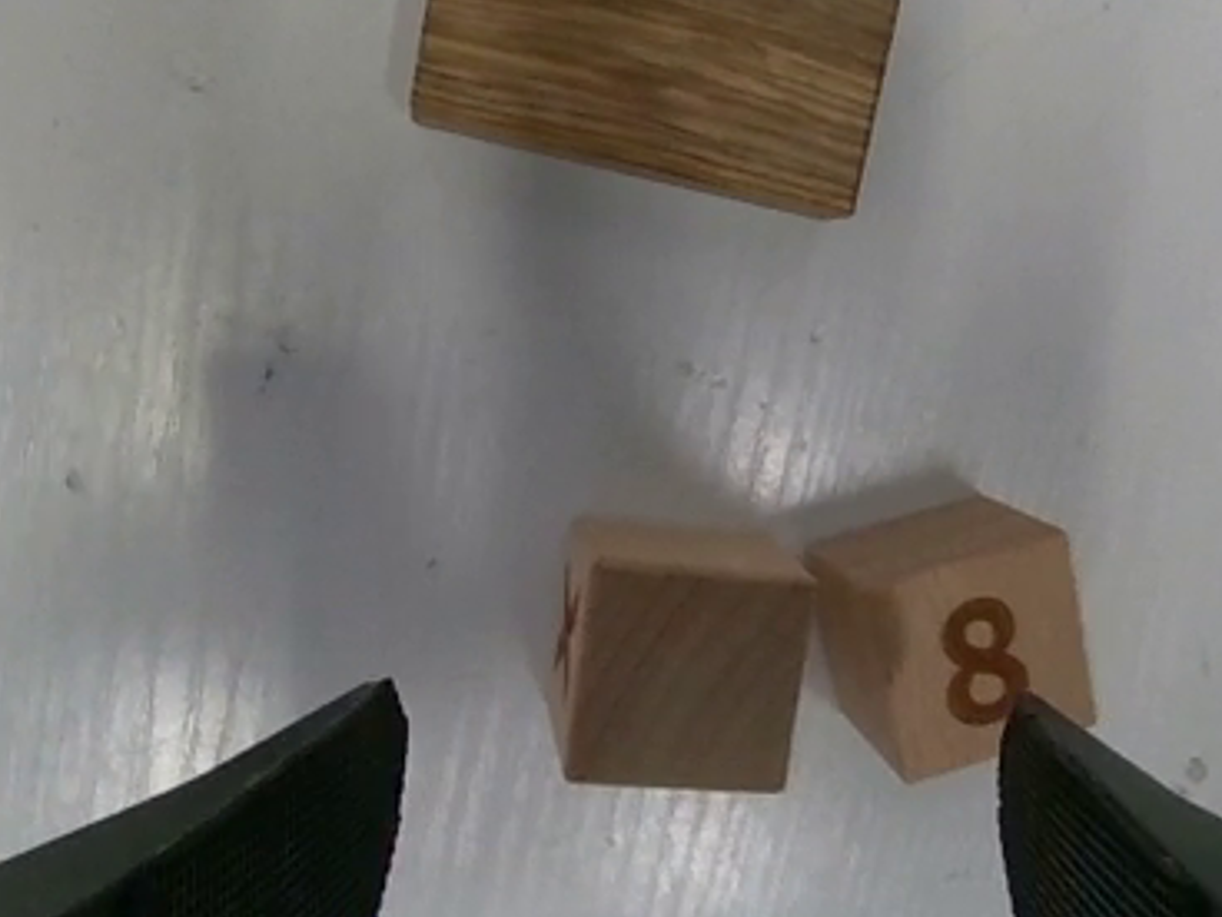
At what distance from the camera does the numbered cube near (944, 606) appear? Roughly is fine. Write numbers in words.
Answer:
Seven inches.
Check whether the width of the numbered cube near (944, 606) is under 1 inch.
Answer:
Nope.
